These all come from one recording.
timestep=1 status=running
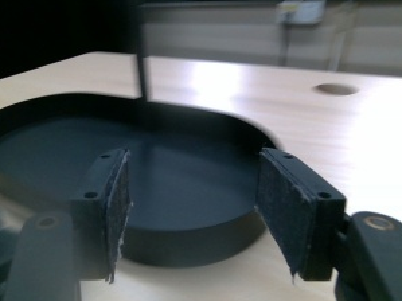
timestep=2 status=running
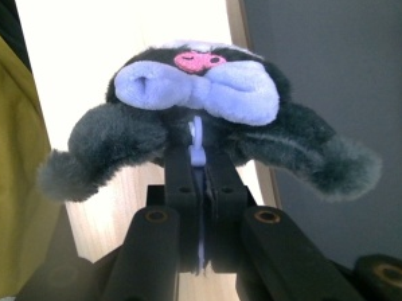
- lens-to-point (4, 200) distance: 0.255 metres
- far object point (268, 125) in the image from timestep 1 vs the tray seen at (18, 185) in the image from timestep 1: point (268, 125) in the image from timestep 1
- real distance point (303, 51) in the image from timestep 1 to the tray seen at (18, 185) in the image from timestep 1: 1.414 metres
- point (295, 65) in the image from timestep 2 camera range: 0.194 metres
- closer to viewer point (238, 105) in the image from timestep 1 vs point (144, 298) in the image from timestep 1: point (144, 298) in the image from timestep 1
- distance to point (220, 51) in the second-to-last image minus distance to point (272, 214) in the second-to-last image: 1.466 metres
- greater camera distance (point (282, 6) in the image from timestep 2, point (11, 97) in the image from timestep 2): point (11, 97) in the image from timestep 2
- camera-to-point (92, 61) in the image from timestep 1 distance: 0.617 metres
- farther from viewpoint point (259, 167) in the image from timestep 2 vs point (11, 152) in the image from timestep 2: point (11, 152) in the image from timestep 2
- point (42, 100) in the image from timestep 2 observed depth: 0.204 metres
